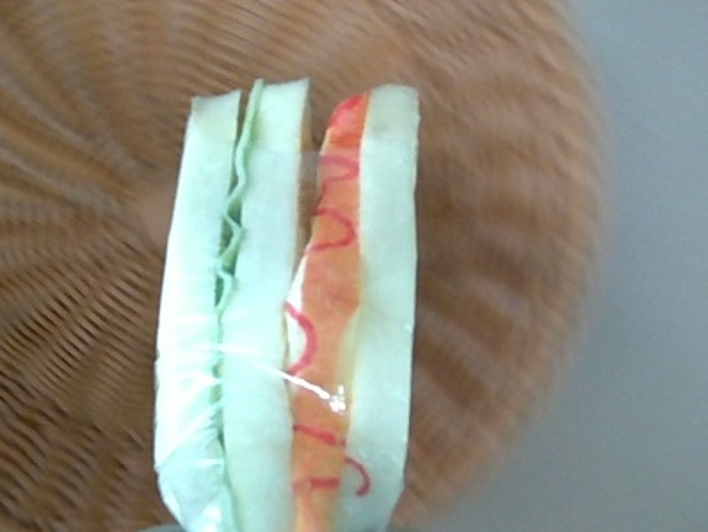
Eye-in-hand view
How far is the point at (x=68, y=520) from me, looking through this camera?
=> 27.3 cm.
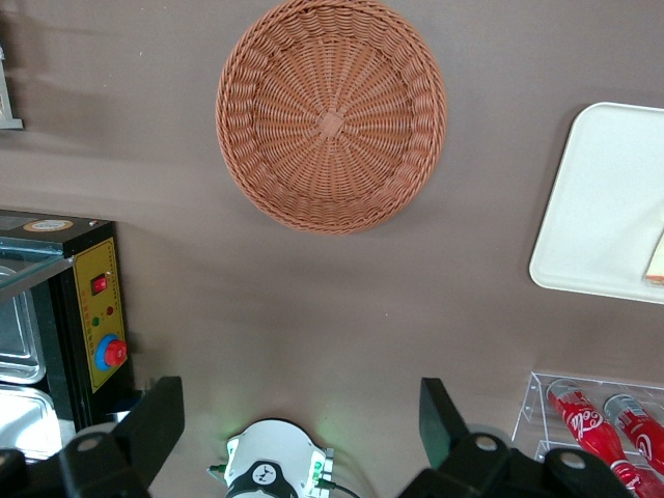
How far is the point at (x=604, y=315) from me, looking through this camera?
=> 62.1 cm.
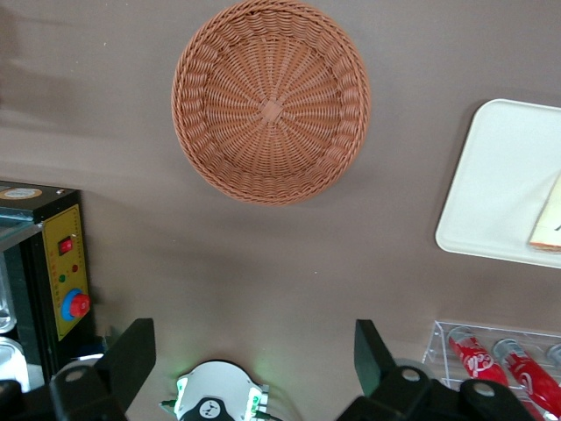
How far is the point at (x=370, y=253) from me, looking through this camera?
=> 63.1 cm.
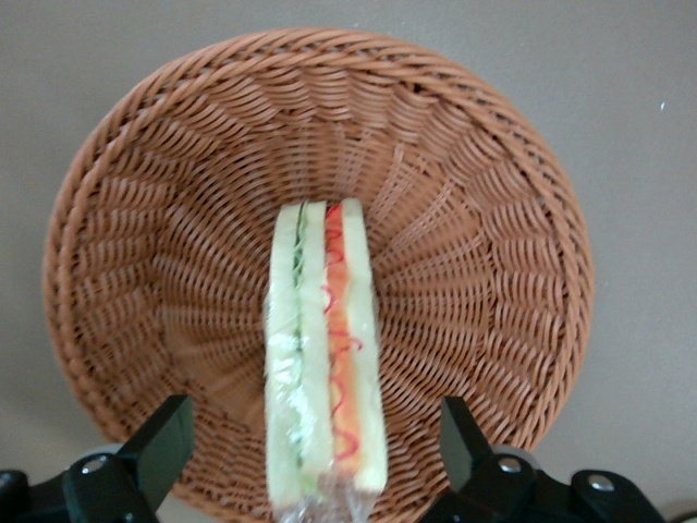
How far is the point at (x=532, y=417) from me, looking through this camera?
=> 24.1 cm.
